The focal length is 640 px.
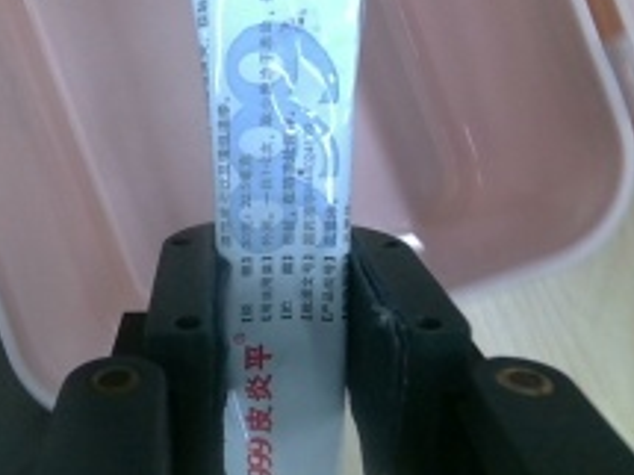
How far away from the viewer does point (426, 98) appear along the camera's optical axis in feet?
0.907

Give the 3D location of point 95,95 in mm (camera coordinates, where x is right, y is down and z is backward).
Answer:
(-94, -60, -263)

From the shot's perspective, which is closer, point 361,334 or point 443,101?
point 361,334

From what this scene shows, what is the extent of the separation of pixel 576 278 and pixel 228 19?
23.9cm

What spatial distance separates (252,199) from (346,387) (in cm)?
3.5

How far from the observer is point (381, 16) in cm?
27.3

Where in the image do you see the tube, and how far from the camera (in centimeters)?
[278,110], 8.9 centimeters

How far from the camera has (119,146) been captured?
26.5 centimetres

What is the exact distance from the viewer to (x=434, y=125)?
0.278 meters

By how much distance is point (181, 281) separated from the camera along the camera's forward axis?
0.286ft

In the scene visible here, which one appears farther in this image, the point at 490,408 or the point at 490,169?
the point at 490,169

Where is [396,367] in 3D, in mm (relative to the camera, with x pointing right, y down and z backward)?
(9, 16, -79)

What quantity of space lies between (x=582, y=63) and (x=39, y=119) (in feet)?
0.660

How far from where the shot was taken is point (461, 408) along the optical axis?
7.6 centimetres

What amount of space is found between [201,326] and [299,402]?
0.033 meters

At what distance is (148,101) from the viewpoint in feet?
0.875

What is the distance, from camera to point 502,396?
0.071m

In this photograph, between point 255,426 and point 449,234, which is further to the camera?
point 449,234
